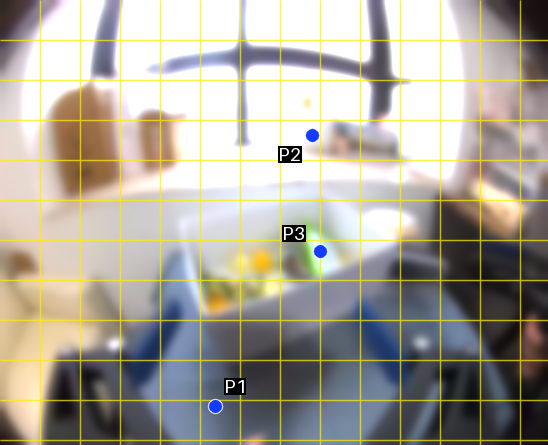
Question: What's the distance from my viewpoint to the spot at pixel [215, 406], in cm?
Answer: Approximately 19 centimetres

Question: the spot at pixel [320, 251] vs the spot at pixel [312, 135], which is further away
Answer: The spot at pixel [312, 135]

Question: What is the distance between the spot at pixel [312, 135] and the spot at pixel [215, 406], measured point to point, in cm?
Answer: Approximately 89 centimetres

